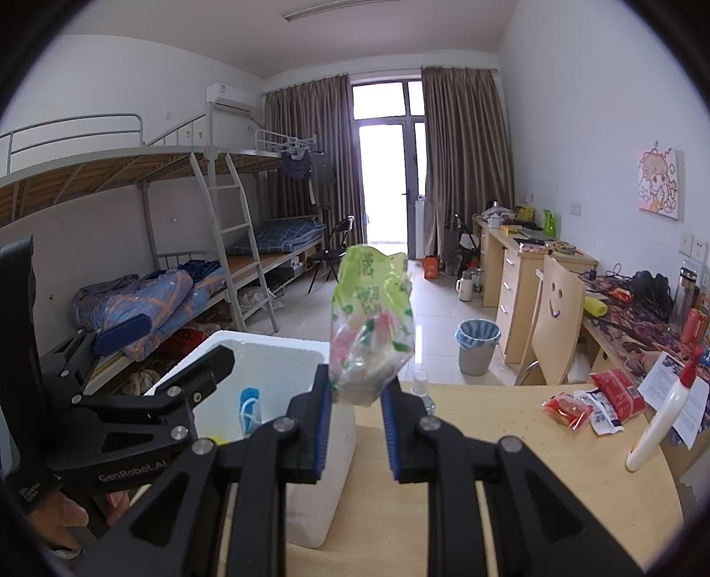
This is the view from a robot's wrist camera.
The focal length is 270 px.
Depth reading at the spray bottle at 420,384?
270 millimeters
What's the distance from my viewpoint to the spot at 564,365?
653 millimeters
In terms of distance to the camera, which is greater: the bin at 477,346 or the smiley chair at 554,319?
the bin
